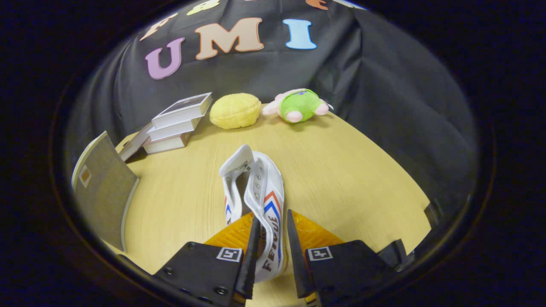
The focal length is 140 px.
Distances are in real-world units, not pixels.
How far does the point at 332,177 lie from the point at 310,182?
0.046 meters

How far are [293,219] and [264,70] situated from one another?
32.80 inches

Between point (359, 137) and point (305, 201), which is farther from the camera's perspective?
point (359, 137)

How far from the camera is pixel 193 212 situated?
0.197 meters

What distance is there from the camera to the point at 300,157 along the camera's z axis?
304 millimetres

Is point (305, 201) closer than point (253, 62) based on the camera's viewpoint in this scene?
Yes

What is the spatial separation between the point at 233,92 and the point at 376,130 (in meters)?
0.899

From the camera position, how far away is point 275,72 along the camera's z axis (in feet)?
2.149

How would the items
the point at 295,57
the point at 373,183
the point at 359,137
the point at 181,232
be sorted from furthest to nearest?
the point at 295,57 → the point at 359,137 → the point at 373,183 → the point at 181,232

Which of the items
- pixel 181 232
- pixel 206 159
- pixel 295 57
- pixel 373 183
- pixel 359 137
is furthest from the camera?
pixel 295 57

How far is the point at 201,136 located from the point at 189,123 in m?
0.077

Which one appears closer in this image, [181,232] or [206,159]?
[181,232]

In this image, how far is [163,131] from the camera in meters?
0.324

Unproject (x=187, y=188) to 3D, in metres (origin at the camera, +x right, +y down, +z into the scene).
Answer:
(-0.185, 0.070, 0.243)

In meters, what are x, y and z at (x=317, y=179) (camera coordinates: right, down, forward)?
(0.076, 0.045, 0.251)

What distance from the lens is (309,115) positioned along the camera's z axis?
1.349ft

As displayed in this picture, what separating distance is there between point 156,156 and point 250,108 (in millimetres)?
372

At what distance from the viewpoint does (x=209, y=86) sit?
0.655 meters

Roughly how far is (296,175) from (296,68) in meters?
0.738

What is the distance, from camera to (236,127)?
42.4 centimetres

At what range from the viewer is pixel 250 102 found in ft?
1.316

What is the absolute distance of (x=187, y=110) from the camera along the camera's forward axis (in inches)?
13.05

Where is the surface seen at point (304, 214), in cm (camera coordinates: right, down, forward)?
(4.3, 9.8, 19.6)
